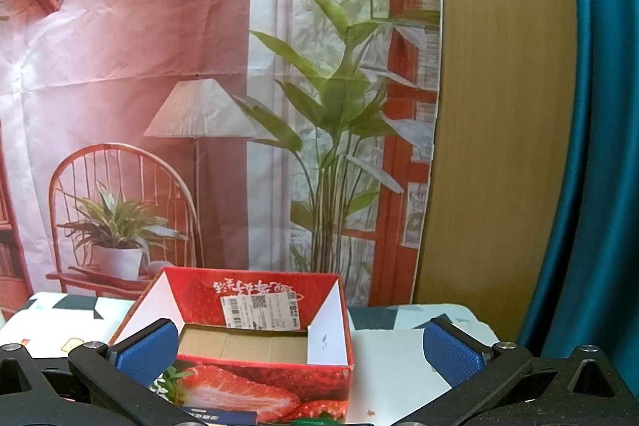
Query: Where along the depth axis is the red strawberry box at (266, 345), counting from the camera? A rough figure will do.
Result: around 0.64 m
Query: What is the maximum extent of the white shipping label at (274, 311)? A rough figure will do.
Result: around 0.13 m
Query: How far do you reckon the white shipping label at (274, 311) is from the red strawberry box at (266, 345)? A rough figure will do.
Result: around 0.06 m
